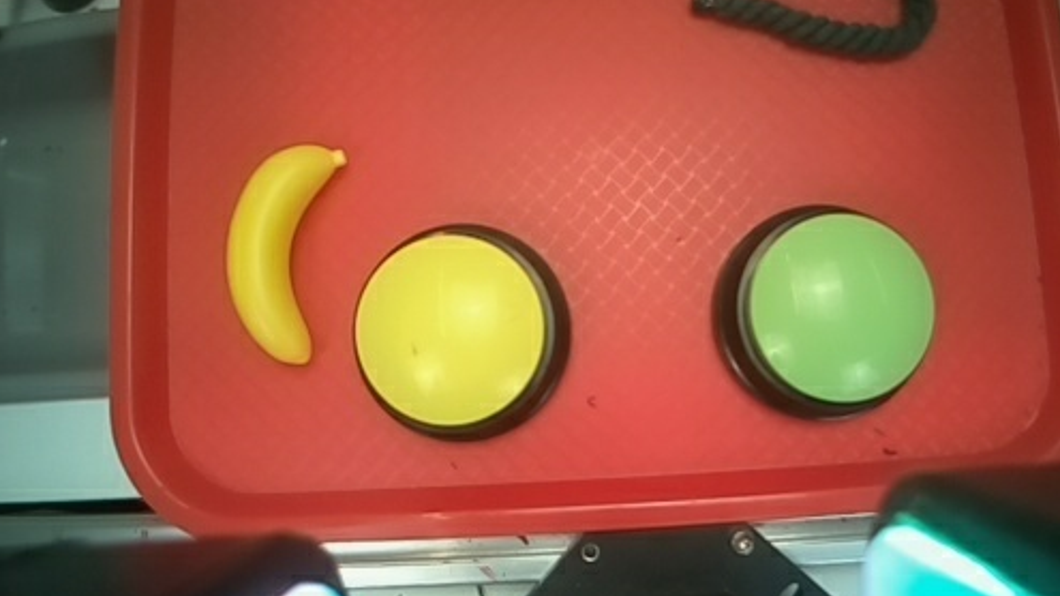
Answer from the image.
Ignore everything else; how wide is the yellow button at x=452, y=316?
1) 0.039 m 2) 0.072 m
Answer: 2
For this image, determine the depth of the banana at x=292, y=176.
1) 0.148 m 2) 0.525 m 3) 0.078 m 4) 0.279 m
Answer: 4
